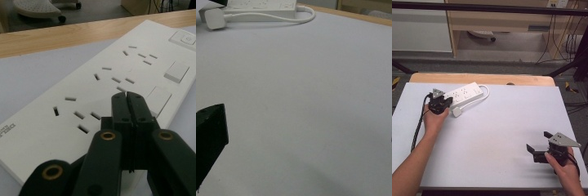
Operator: How far back from the white power strip at column 106, row 86 is the spot at pixel column 193, row 13 along the optical axis?
Robot: Approximately 0.21 meters.
Operator: Is the spot at pixel column 158, row 114 in front of the spot at pixel column 7, row 96, as seen from the camera?
Robot: yes
Operator: Which is farther out, the spot at pixel column 74, row 147 or the spot at pixel column 104, row 98?
Robot: The spot at pixel column 104, row 98.
Operator: Depth to the spot at pixel column 85, row 132, please.
Robot: Close to 0.11 meters.
Operator: Please compute the straight-line distance between the spot at pixel column 158, row 114 and the white power strip at column 106, row 86.
Robot: 0.04 meters
Operator: Range to the spot at pixel column 66, row 97?
Robot: Roughly 0.13 meters.
Operator: Please compute the straight-line distance between the spot at pixel column 74, row 147 and the spot at pixel column 104, row 98.
Robot: I'd say 0.04 meters.
Operator: need distance the spot at pixel column 193, row 13 to the spot at pixel column 66, row 97
Robot: Just about 0.35 meters.
